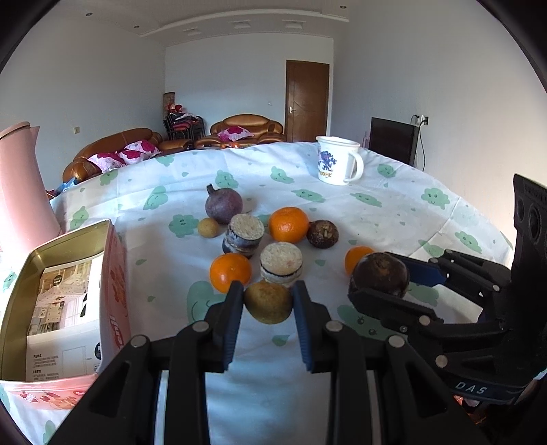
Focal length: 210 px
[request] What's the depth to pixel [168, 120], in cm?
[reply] 336.8 centimeters
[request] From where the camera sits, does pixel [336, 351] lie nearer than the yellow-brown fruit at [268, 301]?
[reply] Yes
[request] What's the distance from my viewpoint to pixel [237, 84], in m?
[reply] 3.428 meters
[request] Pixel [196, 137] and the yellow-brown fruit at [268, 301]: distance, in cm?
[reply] 426.1 centimeters
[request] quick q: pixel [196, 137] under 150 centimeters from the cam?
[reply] No
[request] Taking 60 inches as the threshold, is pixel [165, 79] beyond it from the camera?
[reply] Yes
